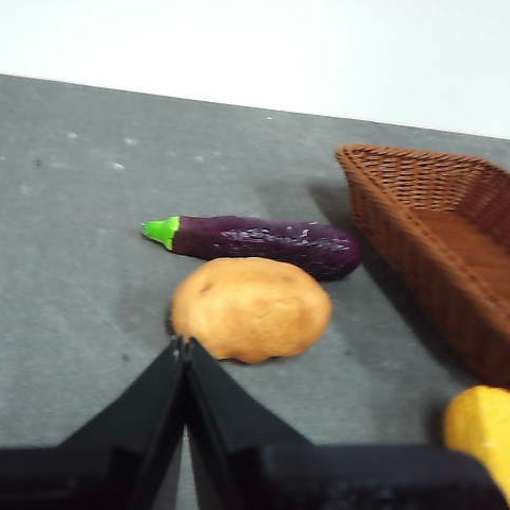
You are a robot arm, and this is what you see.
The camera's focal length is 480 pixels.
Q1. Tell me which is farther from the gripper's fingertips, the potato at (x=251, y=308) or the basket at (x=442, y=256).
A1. The basket.

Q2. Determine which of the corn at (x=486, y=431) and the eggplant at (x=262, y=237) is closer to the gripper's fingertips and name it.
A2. The corn.

